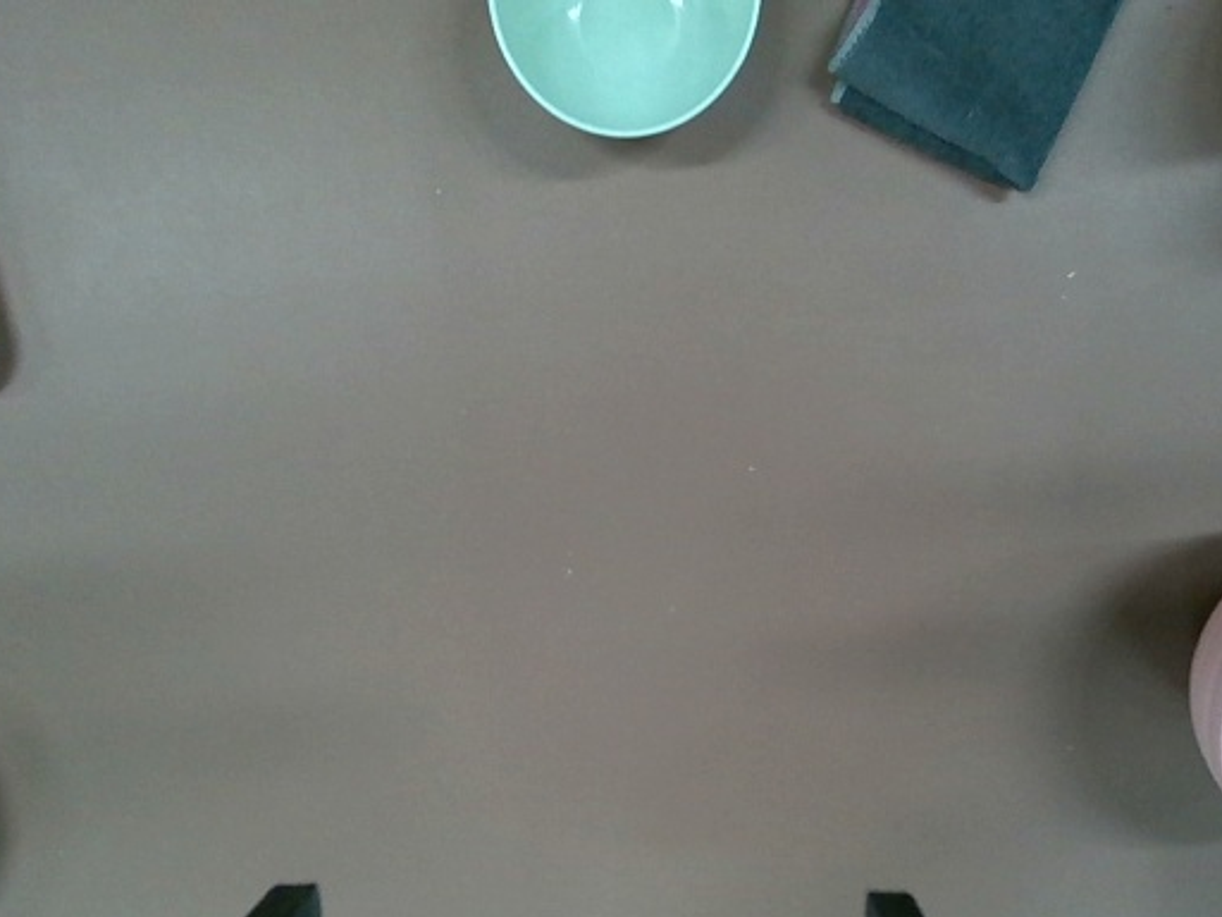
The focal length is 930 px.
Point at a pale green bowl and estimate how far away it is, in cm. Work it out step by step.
Location: (626, 70)
Opposite edges: (511, 69), (738, 69)
Span in the image = 738 - 511 = 227 px
True span ≈ 10.5 cm
Depth = focal length · true span / span in the image = 930 · 10.5 / 227 = 43.0 cm
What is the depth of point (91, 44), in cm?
45.5
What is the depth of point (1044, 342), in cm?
49.7
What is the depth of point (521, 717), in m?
0.554
